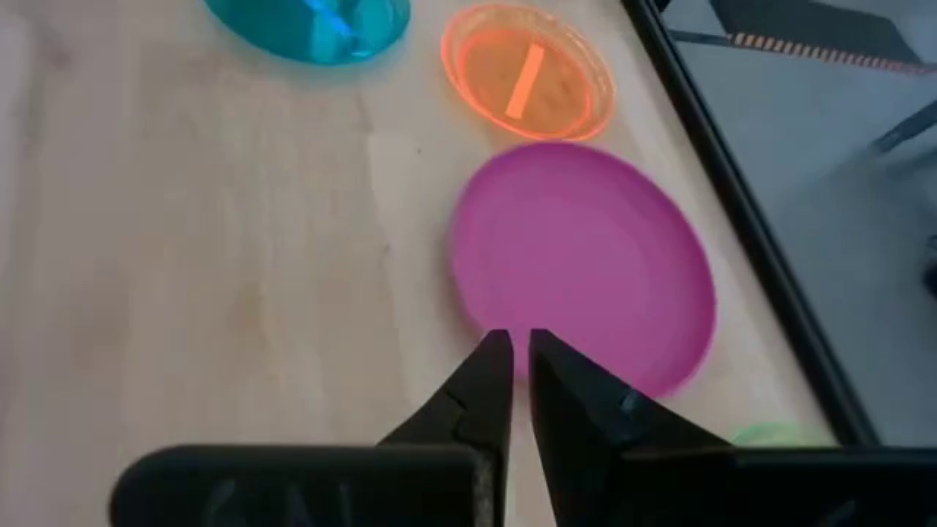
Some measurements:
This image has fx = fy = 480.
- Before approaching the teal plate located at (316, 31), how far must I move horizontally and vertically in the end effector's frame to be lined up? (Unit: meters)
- The sideways and vertical offset from the gripper's axis to the teal plate located at (316, 31) is 0.13 m to the left and 0.10 m up.
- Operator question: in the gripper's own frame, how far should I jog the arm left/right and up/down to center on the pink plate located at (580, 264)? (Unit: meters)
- Go 0.07 m to the right and 0.06 m down.
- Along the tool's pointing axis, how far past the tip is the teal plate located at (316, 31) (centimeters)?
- 29 cm ahead.
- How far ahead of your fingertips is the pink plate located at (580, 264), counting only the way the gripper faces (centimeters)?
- Approx. 22 cm.
